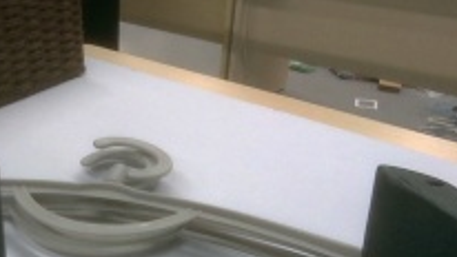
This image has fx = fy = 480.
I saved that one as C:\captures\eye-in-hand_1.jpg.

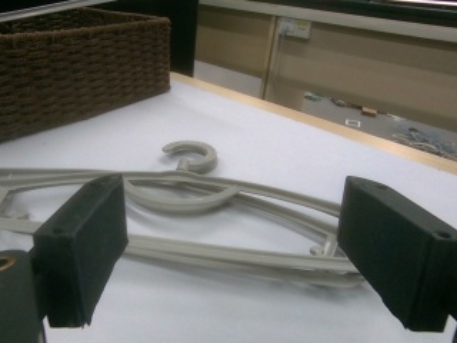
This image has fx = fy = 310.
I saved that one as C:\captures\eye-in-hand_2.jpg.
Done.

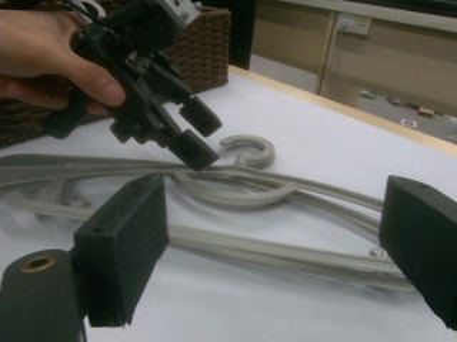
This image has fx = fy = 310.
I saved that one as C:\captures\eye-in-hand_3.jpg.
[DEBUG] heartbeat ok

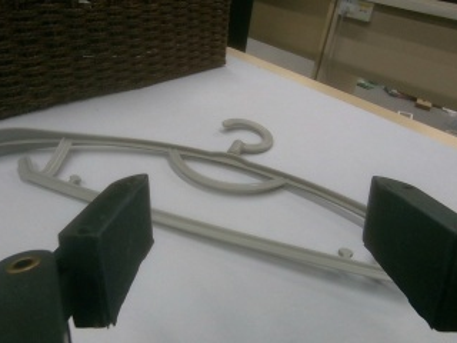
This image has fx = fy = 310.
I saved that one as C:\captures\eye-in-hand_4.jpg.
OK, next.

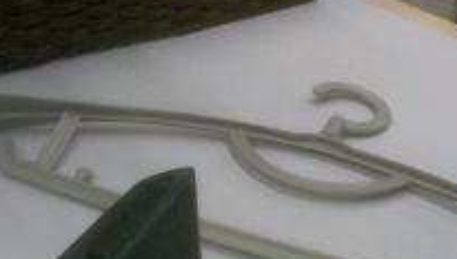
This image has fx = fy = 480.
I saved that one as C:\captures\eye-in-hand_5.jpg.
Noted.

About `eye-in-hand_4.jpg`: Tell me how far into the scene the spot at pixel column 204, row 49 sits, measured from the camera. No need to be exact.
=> 20 inches
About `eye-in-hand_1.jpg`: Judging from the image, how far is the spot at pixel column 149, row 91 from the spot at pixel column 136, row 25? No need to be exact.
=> 65 inches
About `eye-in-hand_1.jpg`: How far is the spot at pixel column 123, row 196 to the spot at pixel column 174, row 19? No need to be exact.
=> 70 inches
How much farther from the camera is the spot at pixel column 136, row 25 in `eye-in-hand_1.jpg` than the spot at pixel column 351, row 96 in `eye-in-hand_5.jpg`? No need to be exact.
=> 69 inches
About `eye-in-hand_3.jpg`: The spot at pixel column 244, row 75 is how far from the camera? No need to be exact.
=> 25 inches
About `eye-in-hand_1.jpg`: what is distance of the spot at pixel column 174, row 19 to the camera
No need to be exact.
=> 80 inches
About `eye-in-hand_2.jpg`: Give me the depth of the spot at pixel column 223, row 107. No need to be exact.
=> 21 inches
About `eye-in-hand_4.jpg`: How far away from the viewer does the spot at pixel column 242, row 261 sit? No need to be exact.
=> 9 inches
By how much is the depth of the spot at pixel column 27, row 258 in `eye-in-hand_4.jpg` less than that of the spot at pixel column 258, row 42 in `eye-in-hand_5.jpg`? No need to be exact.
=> 16 inches
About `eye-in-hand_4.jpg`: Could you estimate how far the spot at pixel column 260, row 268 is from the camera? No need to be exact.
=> 9 inches
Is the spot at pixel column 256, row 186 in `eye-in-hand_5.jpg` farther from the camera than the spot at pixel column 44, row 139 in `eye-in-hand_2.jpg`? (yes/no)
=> No
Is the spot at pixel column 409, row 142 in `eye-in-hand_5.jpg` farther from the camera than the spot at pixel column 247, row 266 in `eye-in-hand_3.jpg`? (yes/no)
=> Yes
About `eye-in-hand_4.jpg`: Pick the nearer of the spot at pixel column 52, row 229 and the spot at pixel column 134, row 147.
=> The spot at pixel column 52, row 229
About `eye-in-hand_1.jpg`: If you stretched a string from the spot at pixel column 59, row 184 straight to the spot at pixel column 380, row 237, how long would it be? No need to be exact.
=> 10 inches
